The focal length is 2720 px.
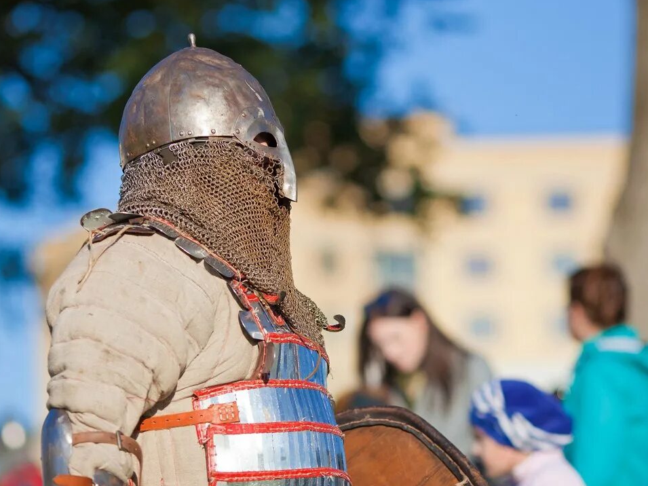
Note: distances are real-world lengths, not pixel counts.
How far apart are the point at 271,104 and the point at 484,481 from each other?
1.11 m

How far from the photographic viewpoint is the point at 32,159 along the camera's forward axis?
3217 cm

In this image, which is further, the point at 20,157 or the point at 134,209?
the point at 20,157

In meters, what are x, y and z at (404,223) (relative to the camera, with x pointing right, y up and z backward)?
(0.91, 0.22, -30.88)

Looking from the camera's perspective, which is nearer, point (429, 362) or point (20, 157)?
point (429, 362)

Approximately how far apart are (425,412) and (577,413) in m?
1.47

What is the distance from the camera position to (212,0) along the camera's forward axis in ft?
88.0

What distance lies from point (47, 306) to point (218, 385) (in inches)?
15.2

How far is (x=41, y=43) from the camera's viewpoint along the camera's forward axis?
29.6 meters

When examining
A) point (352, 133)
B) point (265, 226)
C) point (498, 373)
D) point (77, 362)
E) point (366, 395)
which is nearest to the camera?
point (77, 362)

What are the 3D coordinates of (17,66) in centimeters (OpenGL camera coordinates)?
(-335, 193, -2966)

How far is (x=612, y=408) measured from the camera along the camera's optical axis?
9.25m

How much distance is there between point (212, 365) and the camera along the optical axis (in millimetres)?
5589

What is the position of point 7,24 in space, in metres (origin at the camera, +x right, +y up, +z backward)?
(-3.39, 2.34, -29.04)

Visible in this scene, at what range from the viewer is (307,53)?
28.3 metres

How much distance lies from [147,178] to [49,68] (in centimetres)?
2411

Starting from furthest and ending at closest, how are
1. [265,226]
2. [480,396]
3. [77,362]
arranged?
[480,396] > [265,226] > [77,362]

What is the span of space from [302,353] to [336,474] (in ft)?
0.95

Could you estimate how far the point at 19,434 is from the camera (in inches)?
1056

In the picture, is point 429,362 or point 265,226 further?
point 429,362

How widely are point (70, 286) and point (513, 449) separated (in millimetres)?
3515

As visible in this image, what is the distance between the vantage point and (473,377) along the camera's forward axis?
10.8 m

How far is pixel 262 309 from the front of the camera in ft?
19.3
